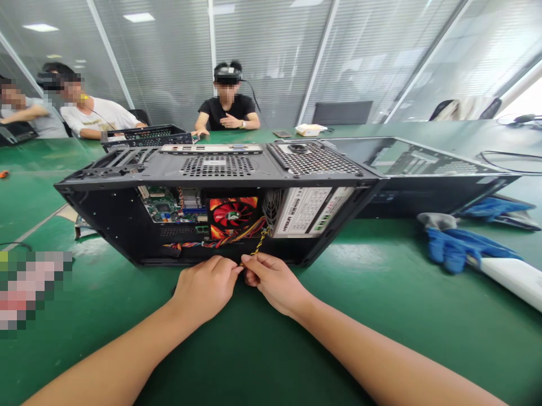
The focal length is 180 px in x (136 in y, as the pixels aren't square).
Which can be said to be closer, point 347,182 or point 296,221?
point 347,182

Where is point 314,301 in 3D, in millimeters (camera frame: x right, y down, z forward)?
(55, 180, 269)

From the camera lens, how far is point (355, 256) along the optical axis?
17.68 inches

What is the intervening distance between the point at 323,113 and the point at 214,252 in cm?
190.7

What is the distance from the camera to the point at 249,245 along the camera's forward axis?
411 mm

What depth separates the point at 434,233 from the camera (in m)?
0.522

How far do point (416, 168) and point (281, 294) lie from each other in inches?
27.32

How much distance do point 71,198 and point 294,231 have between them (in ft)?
0.995

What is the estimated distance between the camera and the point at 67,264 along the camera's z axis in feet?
0.844

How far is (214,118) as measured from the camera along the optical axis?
140.0 cm

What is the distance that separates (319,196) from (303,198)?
18 mm

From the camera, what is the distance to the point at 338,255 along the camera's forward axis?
440 mm

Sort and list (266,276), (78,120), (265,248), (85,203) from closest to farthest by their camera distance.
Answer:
(85,203) < (266,276) < (265,248) < (78,120)

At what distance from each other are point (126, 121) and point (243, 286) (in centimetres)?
175.6

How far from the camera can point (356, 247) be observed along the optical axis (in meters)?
0.475

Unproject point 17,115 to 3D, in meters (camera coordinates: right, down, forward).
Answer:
(-1.916, -0.924, 0.860)

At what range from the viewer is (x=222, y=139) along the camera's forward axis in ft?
4.068

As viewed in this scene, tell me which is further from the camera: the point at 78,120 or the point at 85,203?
the point at 78,120

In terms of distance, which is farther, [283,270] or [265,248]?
[265,248]

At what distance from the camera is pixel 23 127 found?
0.903m

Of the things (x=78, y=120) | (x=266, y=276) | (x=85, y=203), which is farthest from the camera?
(x=78, y=120)

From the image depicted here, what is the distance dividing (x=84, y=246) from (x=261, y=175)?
1.549 feet

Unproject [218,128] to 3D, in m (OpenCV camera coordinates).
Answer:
(-0.443, -0.844, 1.463)
